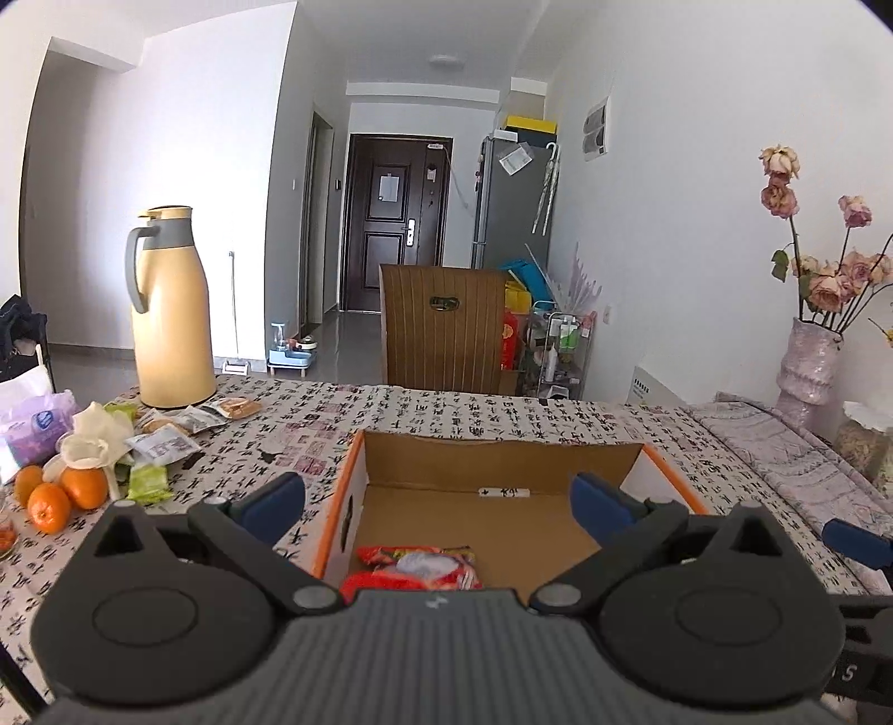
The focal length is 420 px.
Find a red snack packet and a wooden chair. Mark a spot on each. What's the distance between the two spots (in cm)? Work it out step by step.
Red snack packet: pixel (419, 566), depth: about 23.4 cm
Wooden chair: pixel (447, 329), depth: about 124.7 cm
Difference across the image: about 25.0 cm
Depth difference = 124.7 - 23.4 = 101.3 cm
Distance = sqrt(difference across the image^2 + depth difference^2) = sqrt(25.0^2 + 101.3^2) = 104.3 cm
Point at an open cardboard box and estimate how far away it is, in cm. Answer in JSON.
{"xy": [503, 452], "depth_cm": 43.8}
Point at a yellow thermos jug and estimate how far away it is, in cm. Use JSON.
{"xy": [168, 313], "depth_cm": 52.1}
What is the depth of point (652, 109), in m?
1.360
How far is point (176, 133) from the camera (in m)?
2.159
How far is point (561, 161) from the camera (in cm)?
267.7
